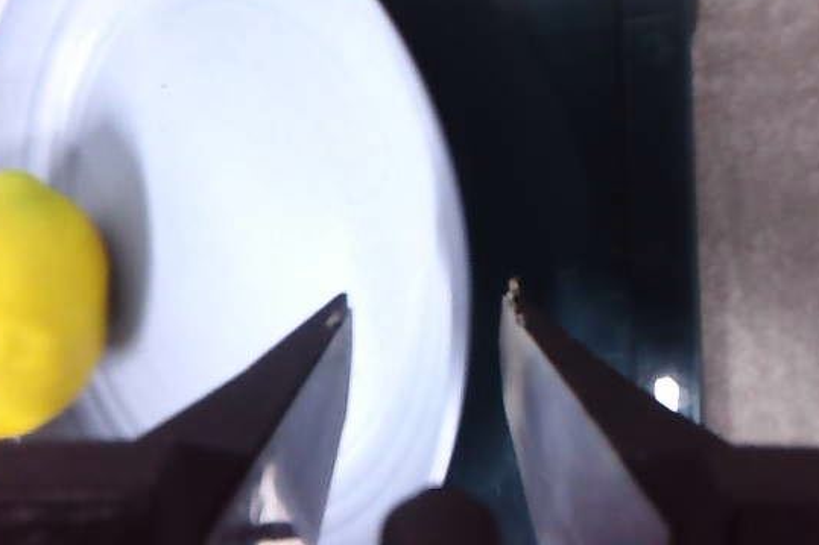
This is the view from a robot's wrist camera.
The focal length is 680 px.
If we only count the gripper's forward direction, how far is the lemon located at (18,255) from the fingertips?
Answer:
6.0 centimetres.
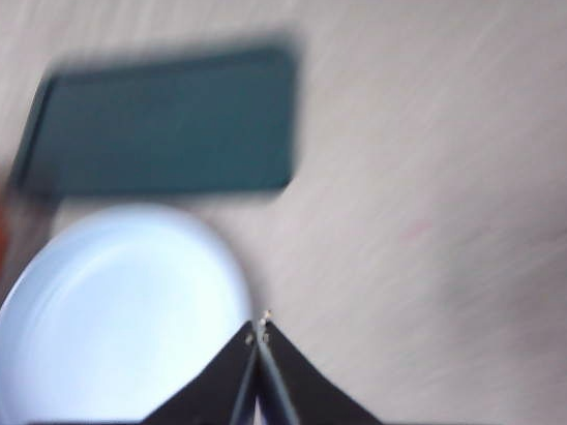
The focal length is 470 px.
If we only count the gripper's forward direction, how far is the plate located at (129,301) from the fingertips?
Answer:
21.7 centimetres.
